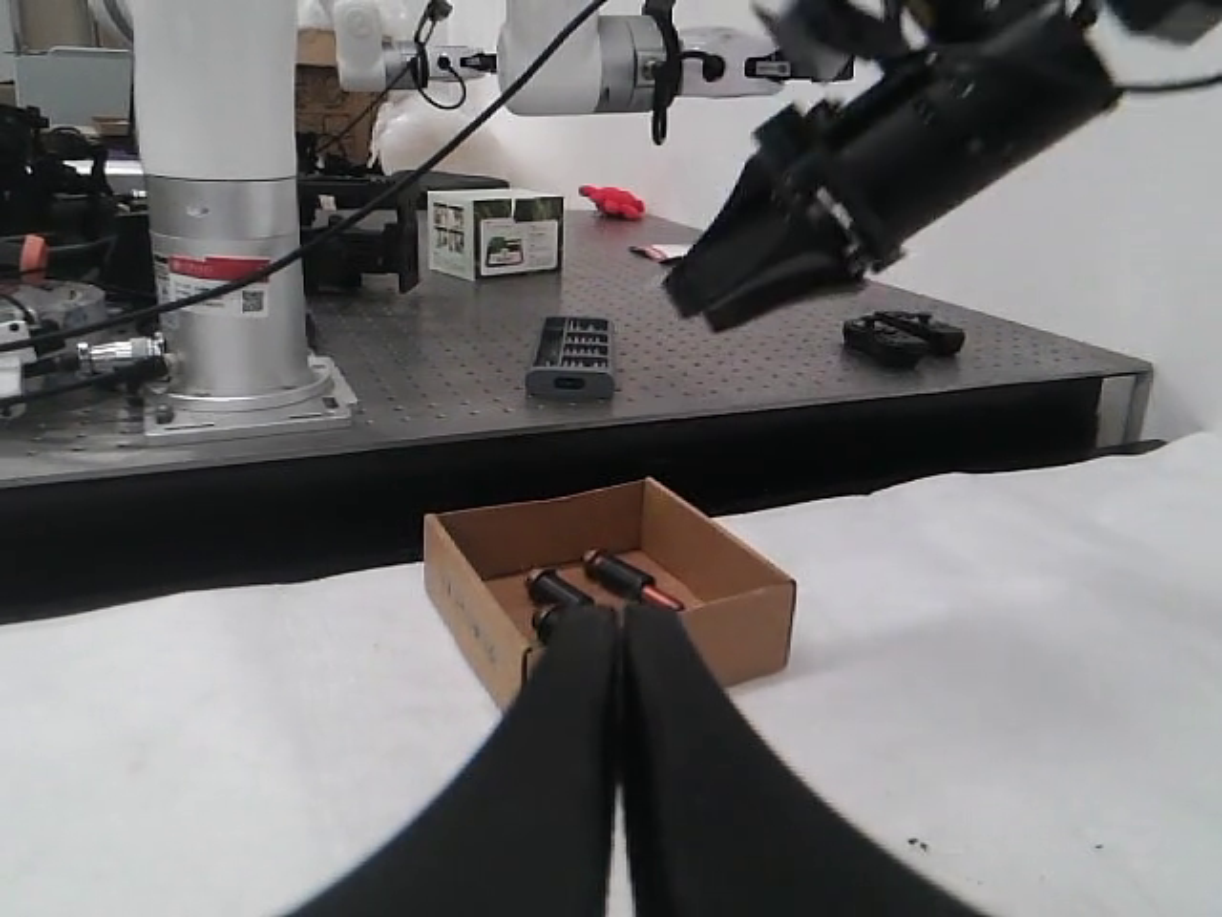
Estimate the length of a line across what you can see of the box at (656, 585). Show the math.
Actual size ≈ 17.9 cm
Edges: (437, 609), (784, 572)
Apparent size = sqrt((784 - 437)^2 + (609 - 572)^2) = 349 px
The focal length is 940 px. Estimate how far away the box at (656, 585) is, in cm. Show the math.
Distance from the camera = focal length * actual size / apparent size = 940 * 17.9 / 349 = 48.2 cm
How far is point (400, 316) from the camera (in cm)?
89.6
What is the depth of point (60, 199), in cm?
100.3
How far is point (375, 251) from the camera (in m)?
0.94
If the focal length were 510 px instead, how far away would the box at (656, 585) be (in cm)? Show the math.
Distance from the camera = focal length * actual size / apparent size = 510 * 17.9 / 349 = 26.2 cm
